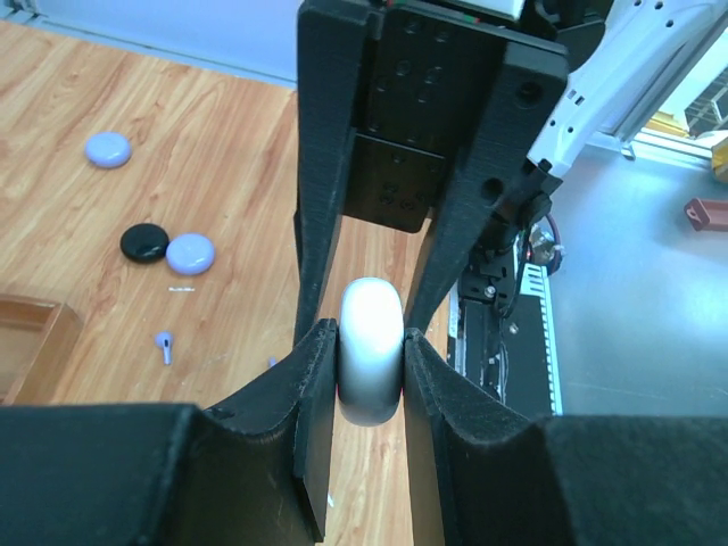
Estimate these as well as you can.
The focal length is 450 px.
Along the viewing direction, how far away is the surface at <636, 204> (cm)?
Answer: About 68.3 cm
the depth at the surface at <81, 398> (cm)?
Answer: About 39.8 cm
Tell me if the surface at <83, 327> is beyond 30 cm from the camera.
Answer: Yes
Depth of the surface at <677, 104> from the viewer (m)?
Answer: About 1.776 m
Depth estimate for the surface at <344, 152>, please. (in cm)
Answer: About 15.4 cm
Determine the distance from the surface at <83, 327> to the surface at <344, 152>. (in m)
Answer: About 0.400 m
